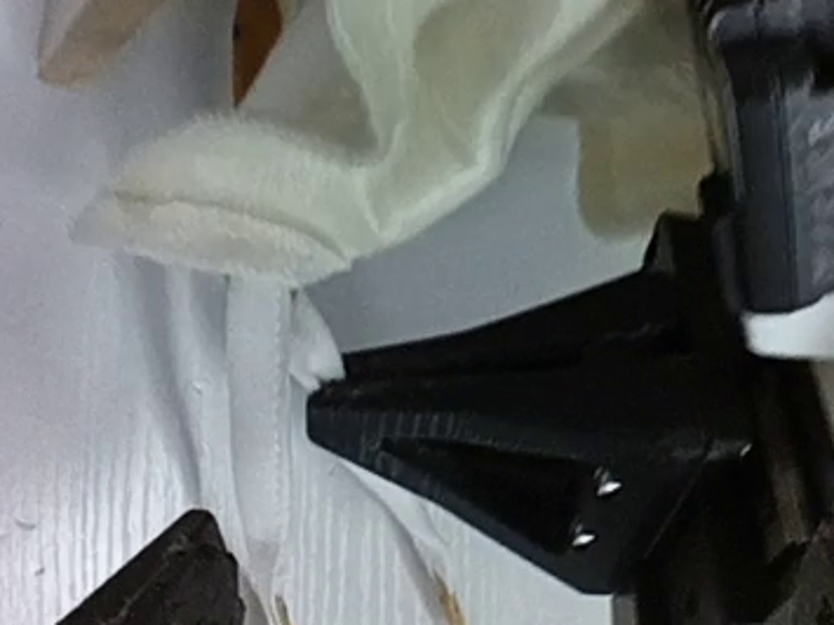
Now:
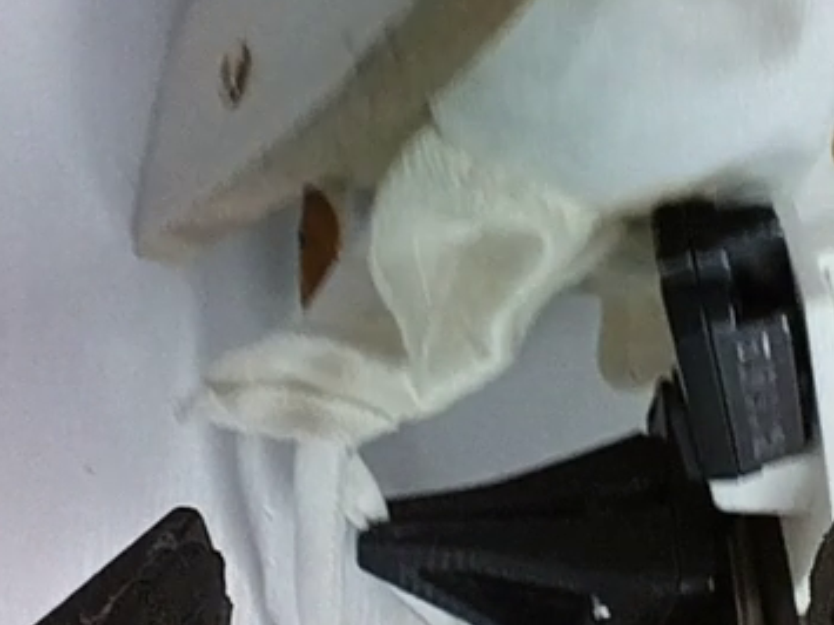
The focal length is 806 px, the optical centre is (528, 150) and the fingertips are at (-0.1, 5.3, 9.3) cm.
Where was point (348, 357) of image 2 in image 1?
[293, 159]
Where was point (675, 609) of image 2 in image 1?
[699, 480]
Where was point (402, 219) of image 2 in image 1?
out of view
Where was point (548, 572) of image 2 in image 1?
[544, 437]
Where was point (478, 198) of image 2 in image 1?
out of view
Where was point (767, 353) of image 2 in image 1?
out of view
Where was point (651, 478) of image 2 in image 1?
[663, 322]
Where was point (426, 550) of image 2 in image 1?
[392, 415]
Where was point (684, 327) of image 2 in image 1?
[750, 93]
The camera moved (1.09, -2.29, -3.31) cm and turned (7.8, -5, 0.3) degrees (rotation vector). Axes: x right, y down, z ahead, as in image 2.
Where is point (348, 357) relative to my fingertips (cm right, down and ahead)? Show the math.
Same point in image 1: (293, 159)
Lens distortion: too large to triangulate
Depth ≈ 15.9 cm
Right of the camera ≈ -3.7 cm
Down from the camera ≈ 4.2 cm
From the fingertips = (right, down, depth) − fingertips = (-3.7, 4.2, 15.9) − (-0.1, 5.3, 9.3) = (-3.6, -1.1, 6.6) cm
Would the fingertips close on that exact spot? no
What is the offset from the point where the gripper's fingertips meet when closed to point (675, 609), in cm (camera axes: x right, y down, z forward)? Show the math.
Same point in image 1: (699, 480)
Lens distortion: significant, but it mostly cancels in the depth
With the camera's turn undone = (699, 480) rotated by (-7.8, 5, -0.3) degrees = (791, 625)
Parallax in x = 791 − 675 = 116 px
Pixels from centre = 791 − 528 = 263 px
Depth = (focal length × move right − pixels from centre × move ahead) / parallax = (806 × 1.09 − 263 × (-3.31)) / 116 = (878.54 − (-870.53)) / 116 = 1749.07 / 116 = 15.1 cm
Right of the camera ≈ 3.2 cm
Down from the camera ≈ 9.8 cm
From the fingertips = (right, down, depth) − fingertips = (3.2, 9.8, 15.1) − (-0.1, 5.3, 9.3) = (3.3, 4.5, 5.8) cm
Would the fingertips close on that exact spot? no
